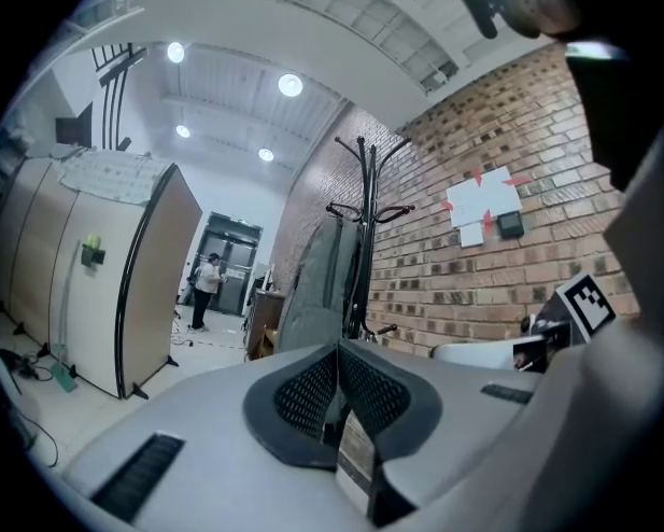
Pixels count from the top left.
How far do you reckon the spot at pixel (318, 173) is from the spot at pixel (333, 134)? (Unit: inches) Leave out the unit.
40
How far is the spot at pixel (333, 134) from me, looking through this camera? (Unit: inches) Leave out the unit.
110
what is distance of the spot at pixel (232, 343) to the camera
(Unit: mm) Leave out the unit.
2802
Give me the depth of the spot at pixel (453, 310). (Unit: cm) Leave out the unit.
53
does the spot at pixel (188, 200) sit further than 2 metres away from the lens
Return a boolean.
False
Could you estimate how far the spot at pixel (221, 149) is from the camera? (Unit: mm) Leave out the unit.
4225
